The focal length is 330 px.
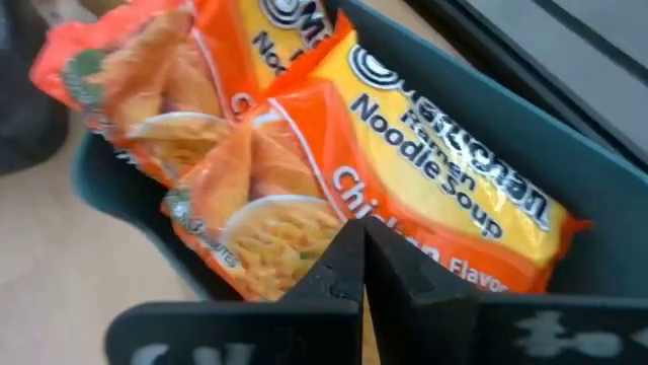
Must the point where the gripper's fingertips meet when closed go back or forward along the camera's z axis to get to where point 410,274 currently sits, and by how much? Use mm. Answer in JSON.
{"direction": "back", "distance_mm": 40}

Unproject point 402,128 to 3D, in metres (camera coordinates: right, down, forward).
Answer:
(0.029, -0.020, 0.122)

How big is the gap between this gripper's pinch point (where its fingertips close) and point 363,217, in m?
0.008

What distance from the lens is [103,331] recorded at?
174 mm

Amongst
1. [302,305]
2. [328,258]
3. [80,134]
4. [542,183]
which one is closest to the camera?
[302,305]

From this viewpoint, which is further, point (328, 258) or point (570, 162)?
point (570, 162)

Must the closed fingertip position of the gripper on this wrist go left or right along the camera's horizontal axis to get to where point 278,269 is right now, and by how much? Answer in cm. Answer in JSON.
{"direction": "left", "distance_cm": 2.5}

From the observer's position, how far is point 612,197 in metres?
0.118

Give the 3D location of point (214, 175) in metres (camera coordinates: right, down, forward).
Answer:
(-0.038, -0.002, 0.116)

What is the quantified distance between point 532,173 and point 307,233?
0.328ft

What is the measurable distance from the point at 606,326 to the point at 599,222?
0.115 metres

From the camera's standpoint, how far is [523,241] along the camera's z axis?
11.5cm

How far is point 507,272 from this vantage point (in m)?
0.112

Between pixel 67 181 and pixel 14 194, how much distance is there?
0.104 feet

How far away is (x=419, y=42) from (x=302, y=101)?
6.0 centimetres

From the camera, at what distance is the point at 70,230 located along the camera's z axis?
0.638 ft

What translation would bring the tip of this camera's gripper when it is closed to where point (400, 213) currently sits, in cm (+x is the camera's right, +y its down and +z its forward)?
(1.6, -0.8, 0.3)

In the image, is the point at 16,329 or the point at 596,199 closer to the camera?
the point at 596,199

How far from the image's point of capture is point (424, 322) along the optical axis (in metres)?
0.052

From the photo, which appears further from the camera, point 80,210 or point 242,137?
point 80,210

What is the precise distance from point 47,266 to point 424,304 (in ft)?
0.724

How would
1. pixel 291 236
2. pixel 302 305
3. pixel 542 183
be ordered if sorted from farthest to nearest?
pixel 542 183 > pixel 291 236 > pixel 302 305

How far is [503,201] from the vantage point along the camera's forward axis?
0.119 meters

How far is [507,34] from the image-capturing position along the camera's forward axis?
23.0 cm

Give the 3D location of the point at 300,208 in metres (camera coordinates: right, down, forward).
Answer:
(-0.008, 0.009, 0.112)

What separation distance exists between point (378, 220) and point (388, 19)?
9.3 cm

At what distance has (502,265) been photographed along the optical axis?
112 mm
